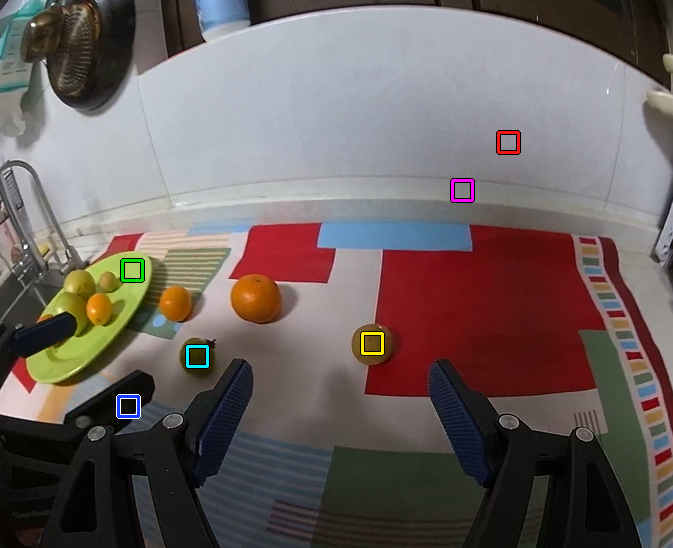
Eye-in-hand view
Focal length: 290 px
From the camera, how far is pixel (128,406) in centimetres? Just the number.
9.6
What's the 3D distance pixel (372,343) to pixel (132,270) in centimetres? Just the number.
30.9
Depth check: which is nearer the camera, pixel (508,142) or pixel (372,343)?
pixel (372,343)
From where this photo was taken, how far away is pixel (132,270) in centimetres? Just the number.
30.3
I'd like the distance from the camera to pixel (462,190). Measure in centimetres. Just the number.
28.1
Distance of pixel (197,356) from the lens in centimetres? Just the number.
18.5
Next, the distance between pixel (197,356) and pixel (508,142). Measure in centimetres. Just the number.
34.2
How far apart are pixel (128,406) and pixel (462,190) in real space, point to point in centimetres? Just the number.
32.9
